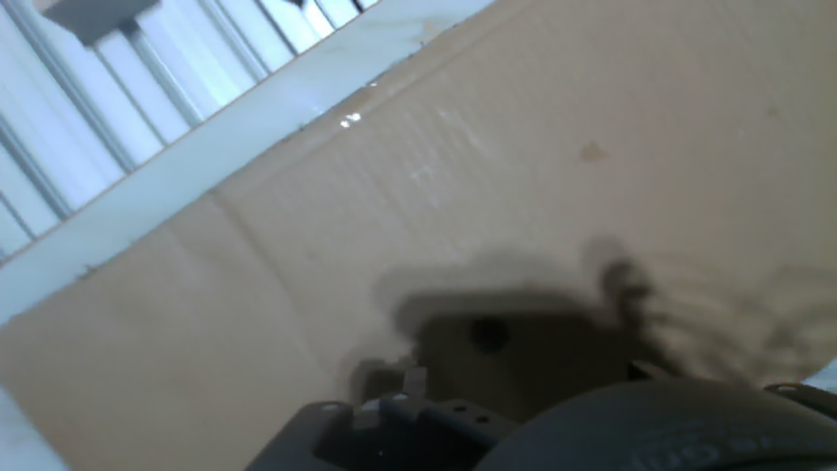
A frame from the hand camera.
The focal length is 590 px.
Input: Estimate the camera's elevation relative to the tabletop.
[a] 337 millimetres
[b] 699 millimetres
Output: a
